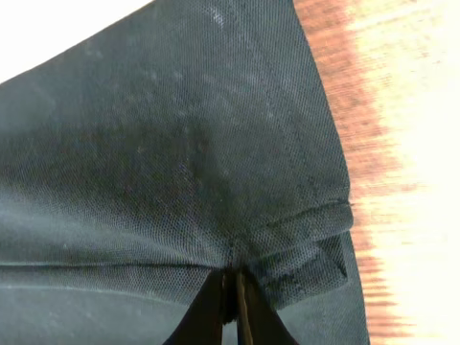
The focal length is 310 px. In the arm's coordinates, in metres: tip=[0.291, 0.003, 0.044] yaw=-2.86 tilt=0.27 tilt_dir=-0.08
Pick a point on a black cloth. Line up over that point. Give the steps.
Black cloth: pixel (138, 169)
Spot straight below the gripper: (257, 216)
Error right in the image: about -0.059 m
Error up in the image: about 0.015 m
Image right, in the arm's axes = (cos(yaw), sin(yaw)) = (cos(-2.86), sin(-2.86)) = (-0.961, -0.278)
Image up, in the arm's axes = (-sin(yaw), cos(yaw)) = (0.278, -0.961)
Move = error right * image right + error up * image up = -0.059 * (-0.961, -0.278) + 0.015 * (0.278, -0.961) = (0.061, 0.002) m
New position = tip + move = (0.291, 0.003) + (0.061, 0.002) = (0.352, 0.005) m
Distance to move = sqrt(0.061^2 + 0.002^2) = 0.061 m
Lined up to begin with (within 0.02 m)? 0.061 >= 0.02, so no
